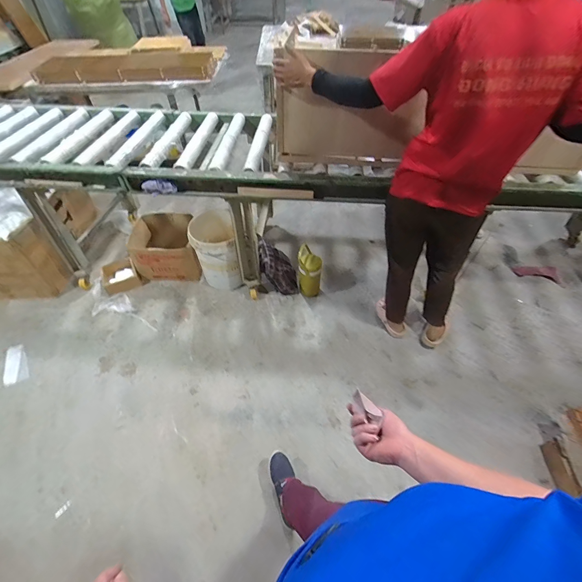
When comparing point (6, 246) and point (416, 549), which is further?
point (6, 246)

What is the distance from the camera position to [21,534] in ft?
3.601

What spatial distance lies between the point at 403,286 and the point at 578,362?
37.53 inches

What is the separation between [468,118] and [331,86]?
0.400 m

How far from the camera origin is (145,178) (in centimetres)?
130.7

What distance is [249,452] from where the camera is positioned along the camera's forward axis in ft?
4.190

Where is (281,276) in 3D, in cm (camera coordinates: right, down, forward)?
(-4.8, -7.4, 166.5)

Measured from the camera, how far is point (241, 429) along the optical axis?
1336mm

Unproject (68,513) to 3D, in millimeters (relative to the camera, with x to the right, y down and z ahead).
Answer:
(-802, 804, 1144)

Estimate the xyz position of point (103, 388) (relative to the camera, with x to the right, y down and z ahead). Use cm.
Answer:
(-86.2, 44.8, 145.6)

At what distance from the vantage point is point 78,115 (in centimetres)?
161.6

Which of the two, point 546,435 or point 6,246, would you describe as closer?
point 546,435

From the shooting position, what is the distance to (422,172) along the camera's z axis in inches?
39.00

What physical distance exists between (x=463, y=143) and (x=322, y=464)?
48.49 inches

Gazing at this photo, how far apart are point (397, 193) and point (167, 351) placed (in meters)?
1.261

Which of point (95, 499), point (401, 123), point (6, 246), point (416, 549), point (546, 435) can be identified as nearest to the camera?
point (416, 549)

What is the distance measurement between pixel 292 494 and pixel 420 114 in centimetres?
126.3

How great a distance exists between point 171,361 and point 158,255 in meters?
0.575

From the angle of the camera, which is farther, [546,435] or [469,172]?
[546,435]

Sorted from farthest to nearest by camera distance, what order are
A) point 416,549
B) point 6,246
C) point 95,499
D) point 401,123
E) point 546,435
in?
point 6,246 → point 546,435 → point 95,499 → point 401,123 → point 416,549

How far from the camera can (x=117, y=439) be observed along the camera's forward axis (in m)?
1.311

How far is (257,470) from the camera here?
4.058ft

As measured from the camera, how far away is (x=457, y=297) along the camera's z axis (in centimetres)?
172.0
